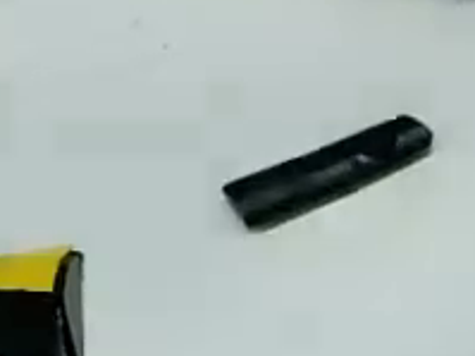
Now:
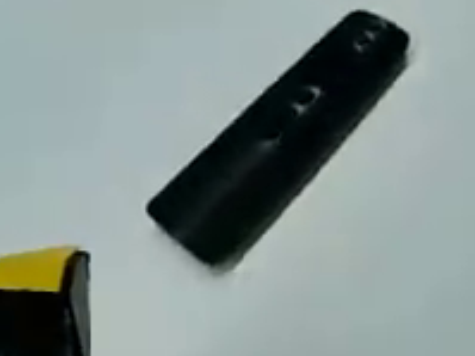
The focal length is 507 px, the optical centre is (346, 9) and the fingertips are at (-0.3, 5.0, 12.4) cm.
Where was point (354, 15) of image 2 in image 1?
[402, 117]
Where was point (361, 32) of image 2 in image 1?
[405, 128]
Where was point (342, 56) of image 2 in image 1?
[389, 138]
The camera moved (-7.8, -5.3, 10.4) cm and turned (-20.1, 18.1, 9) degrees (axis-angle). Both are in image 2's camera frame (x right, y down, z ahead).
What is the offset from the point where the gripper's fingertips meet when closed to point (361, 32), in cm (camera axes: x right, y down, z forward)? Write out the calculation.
In image 1: (405, 128)
Lens distortion: small
Without the rotation = (405, 128) rotated by (20.1, -18.1, -9) degrees = (246, -51)
Parallax in x = 246 - 361 = -115 px
Pixels from centre = 246 - 346 = -100 px
Depth = (focal length * move right - pixels from centre * move ahead) / parallax = (507 * (-7.8) - (-100) * 10.4) / (-115) = (-3954.6 - (-1040)) / (-115) = -2914.6 / (-115) = 25.3 cm
Right of the camera = (x - centre x) * depth / focal length = (361 - 346) * 25.3 / 507 = 0.7 cm
Down from the camera = (y - centre y) * depth / focal length = (32 - 9) * 25.3 / 507 = 1.1 cm
Offset = (right, down, depth) - fingertips = (0.7, 1.1, 25.3) - (-0.3, 5.0, 12.4) = (1.0, -3.9, 12.9) cm
Between the fingers? no
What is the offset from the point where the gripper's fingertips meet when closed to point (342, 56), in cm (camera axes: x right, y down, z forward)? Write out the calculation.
In image 1: (389, 138)
Lens distortion: small
Without the rotation = (389, 138) rotated by (20.1, -18.1, -9) degrees = (232, -38)
Parallax in x = 232 - 342 = -110 px
Pixels from centre = 232 - 346 = -114 px
Depth = (focal length * move right - pixels from centre * move ahead) / parallax = (507 * (-7.8) - (-114) * 10.4) / (-110) = (-3954.6 - (-1185.6)) / (-110) = -2769 / (-110) = 25.2 cm
Right of the camera = (x - centre x) * depth / focal length = (342 - 346) * 25.2 / 507 = -0.2 cm
Down from the camera = (y - centre y) * depth / focal length = (56 - 9) * 25.2 / 507 = 2.3 cm
Offset = (right, down, depth) - fingertips = (-0.2, 2.3, 25.2) - (-0.3, 5.0, 12.4) = (0.1, -2.7, 12.8) cm
Between the fingers? no
